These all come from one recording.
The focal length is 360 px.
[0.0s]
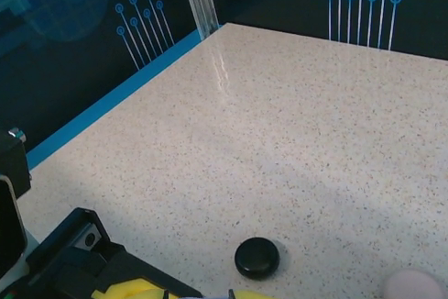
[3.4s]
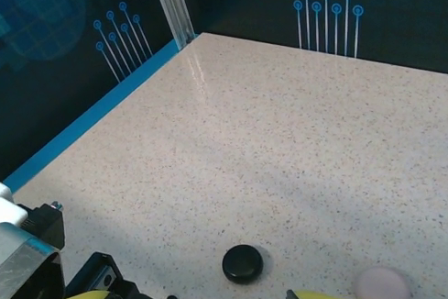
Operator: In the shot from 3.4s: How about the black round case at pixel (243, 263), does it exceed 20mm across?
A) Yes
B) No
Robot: A) Yes
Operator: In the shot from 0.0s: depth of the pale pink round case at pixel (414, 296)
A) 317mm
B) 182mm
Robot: A) 317mm
